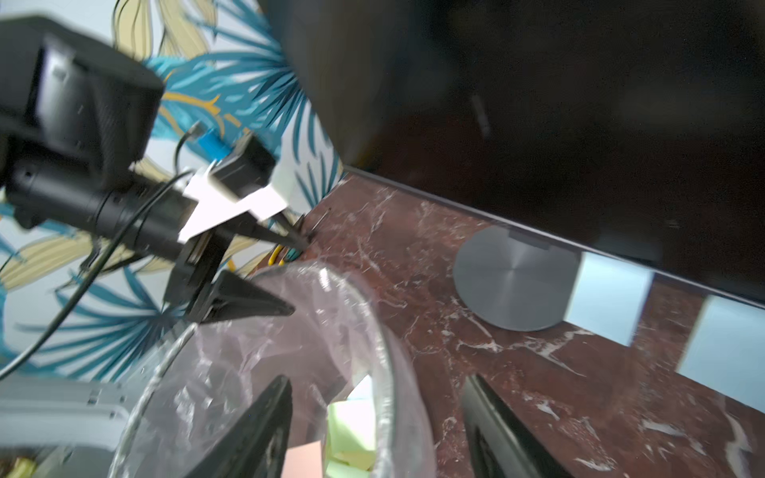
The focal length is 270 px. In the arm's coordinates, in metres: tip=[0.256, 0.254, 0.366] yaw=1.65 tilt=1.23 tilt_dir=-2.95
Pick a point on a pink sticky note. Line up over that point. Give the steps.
Pink sticky note: pixel (304, 457)
Where the gripper would land: (462, 471)
Offset right in the picture ≈ -0.152 m
Offset up in the picture ≈ 0.004 m
Picture right, in the arm's axes = (cos(yaw), sin(yaw)) = (cos(1.65), sin(1.65)) = (-0.079, 0.997)
Picture up, in the arm's axes = (-sin(yaw), cos(yaw)) = (-0.997, -0.079)
Move = offset right × picture right + offset up × picture up = -0.152 × (-0.079, 0.997) + 0.004 × (-0.997, -0.079) = (0.008, -0.152) m
Target = tip + move = (0.256, 0.254) + (0.008, -0.152) = (0.264, 0.102) m
Length of the move = √(0.008² + (-0.152)²) = 0.152 m
Lined up before moving (within 0.02 m)? 0.152 ≥ 0.02, so no
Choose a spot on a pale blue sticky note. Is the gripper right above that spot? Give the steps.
Pale blue sticky note: pixel (612, 286)
Where the gripper would land: (462, 471)
Offset right in the picture ≈ 0.182 m
Offset up in the picture ≈ 0.119 m
Picture right, in the arm's axes = (cos(yaw), sin(yaw)) = (cos(1.65), sin(1.65)) = (-0.079, 0.997)
Picture up, in the arm's axes = (-sin(yaw), cos(yaw)) = (-0.997, -0.079)
Move = offset right × picture right + offset up × picture up = 0.182 × (-0.079, 0.997) + 0.119 × (-0.997, -0.079) = (-0.133, 0.172) m
Target = tip + move = (0.256, 0.254) + (-0.133, 0.172) = (0.123, 0.426) m
Length of the move = √((-0.133)² + 0.172²) = 0.217 m
Lined up (within 0.02 m)? 0.217 ≥ 0.02, so no
